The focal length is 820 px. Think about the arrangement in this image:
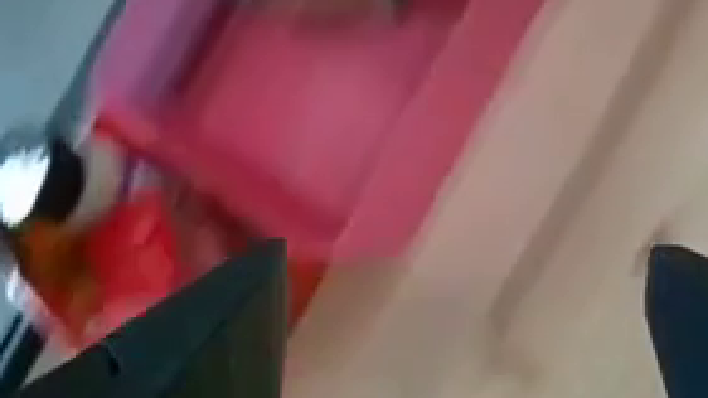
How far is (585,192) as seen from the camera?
353 mm

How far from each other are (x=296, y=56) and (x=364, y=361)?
0.550 ft

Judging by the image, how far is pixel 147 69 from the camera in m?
0.46

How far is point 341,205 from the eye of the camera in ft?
1.36

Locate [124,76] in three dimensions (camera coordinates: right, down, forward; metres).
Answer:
(-0.125, -0.067, 0.450)

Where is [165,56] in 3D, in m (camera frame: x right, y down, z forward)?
(-0.107, -0.082, 0.469)

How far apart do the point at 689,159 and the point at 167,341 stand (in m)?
0.30

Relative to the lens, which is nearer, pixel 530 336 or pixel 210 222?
pixel 530 336

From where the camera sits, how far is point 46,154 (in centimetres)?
37.3

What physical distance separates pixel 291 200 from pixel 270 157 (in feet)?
0.11

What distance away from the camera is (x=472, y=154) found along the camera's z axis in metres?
0.38

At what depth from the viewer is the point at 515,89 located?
378 millimetres

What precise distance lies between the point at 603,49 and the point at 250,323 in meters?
0.31

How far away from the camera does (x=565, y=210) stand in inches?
14.02

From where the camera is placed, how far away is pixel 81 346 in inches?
15.36

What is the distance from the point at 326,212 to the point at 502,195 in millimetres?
93

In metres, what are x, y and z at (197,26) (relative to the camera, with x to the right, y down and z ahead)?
(-0.090, -0.101, 0.473)

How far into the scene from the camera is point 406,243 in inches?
15.51

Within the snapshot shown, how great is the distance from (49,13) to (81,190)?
5.691 feet

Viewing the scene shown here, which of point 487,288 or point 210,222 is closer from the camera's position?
point 487,288

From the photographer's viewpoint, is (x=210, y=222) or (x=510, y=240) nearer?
(x=510, y=240)
